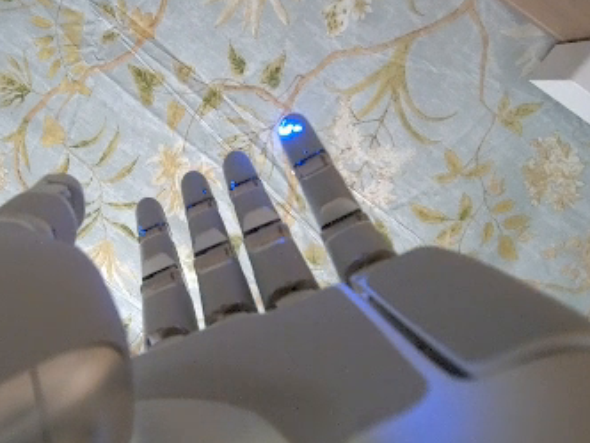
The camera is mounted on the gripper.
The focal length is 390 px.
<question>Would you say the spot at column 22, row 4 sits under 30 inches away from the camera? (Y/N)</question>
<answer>Y.</answer>
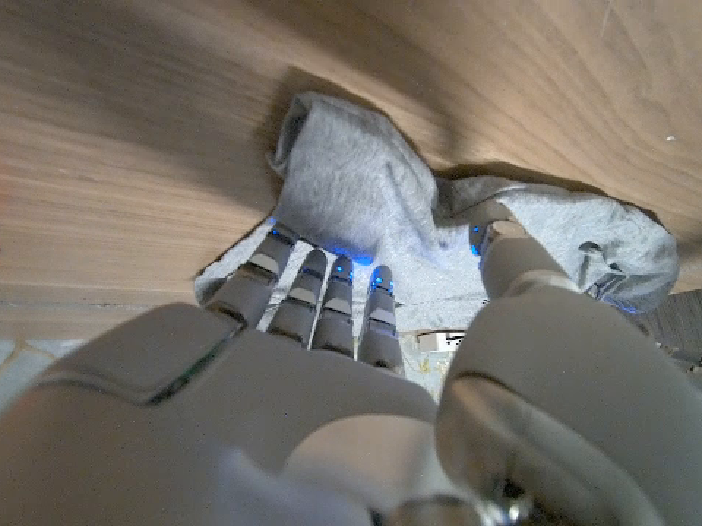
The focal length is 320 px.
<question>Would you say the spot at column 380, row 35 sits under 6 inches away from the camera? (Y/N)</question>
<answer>Y.</answer>
